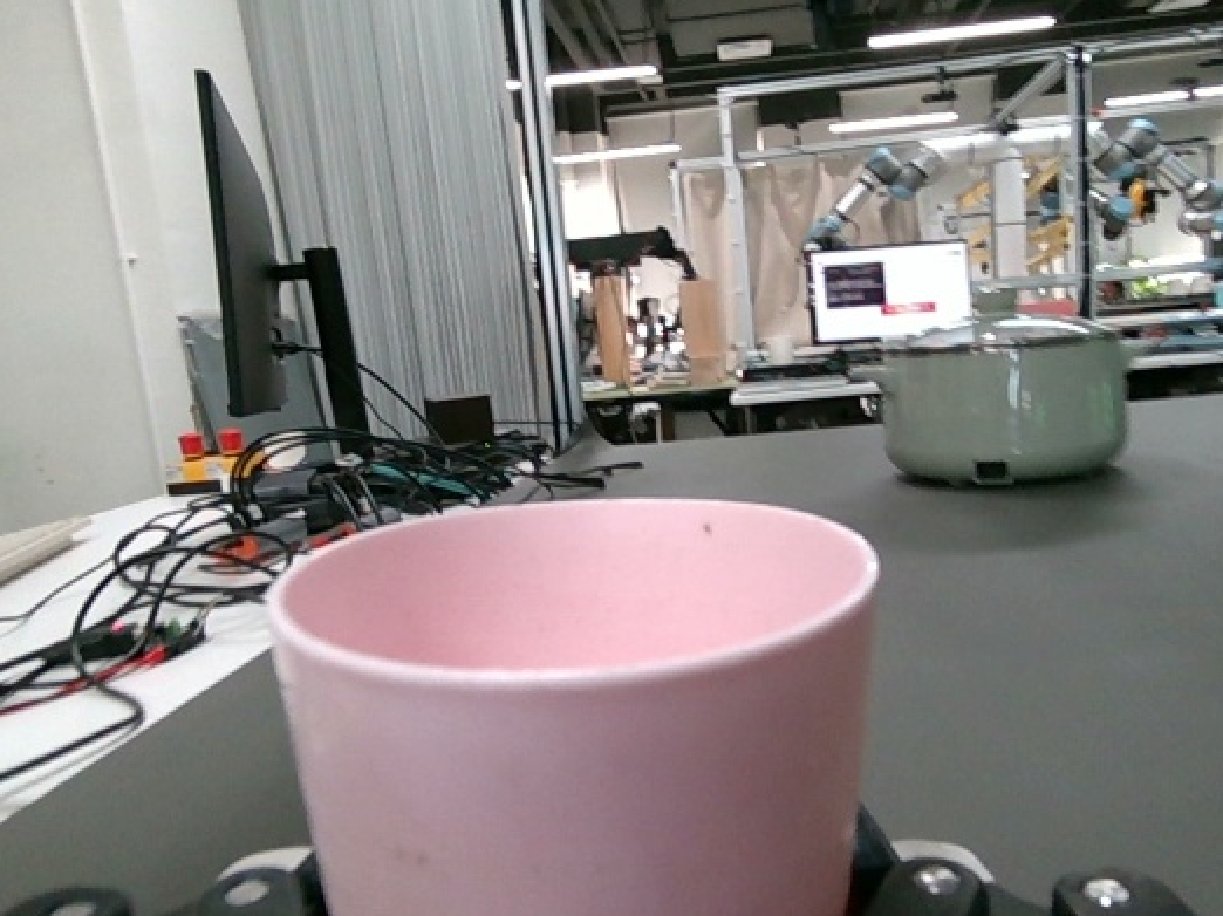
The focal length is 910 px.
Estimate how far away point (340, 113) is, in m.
2.60
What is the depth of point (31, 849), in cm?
36.5
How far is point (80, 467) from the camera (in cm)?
228.4
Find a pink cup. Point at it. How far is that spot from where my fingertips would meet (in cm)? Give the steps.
Where the fingertips would meet: at (622, 828), depth ≈ 16.4 cm
Pink cup: at (575, 783), depth ≈ 8.2 cm
Forward = object depth - fingertip depth = 8.2 - 16.4 = -8.2 cm
Right of the fingertips ≈ 0.1 cm
Down from the fingertips ≈ -3.5 cm
Distance = sqrt(forward^2 + right^2 + down^2) = sqrt((-8.2)^2 + 0.1^2 + (-3.5)^2) = 8.9 cm
